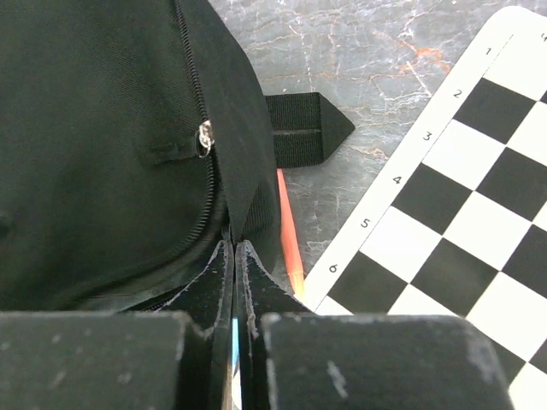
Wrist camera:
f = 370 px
spatial distance the orange pencil near (x=291, y=231) to the spot at (x=208, y=65): 5 inches
spatial distance the spot at (x=401, y=387) to the spot at (x=383, y=213): 9 inches
spatial distance the spot at (x=448, y=304) to the spot at (x=53, y=235): 9 inches
